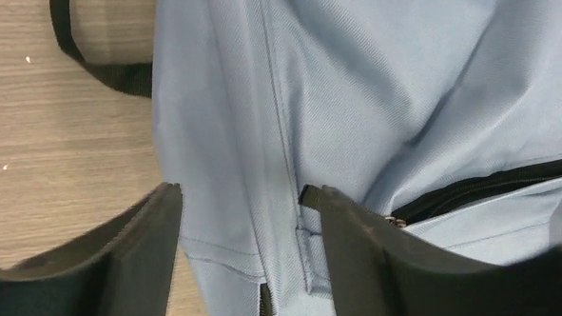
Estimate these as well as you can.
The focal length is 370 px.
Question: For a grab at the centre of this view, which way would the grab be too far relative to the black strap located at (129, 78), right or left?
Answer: right

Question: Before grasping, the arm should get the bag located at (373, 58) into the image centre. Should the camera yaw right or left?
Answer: right

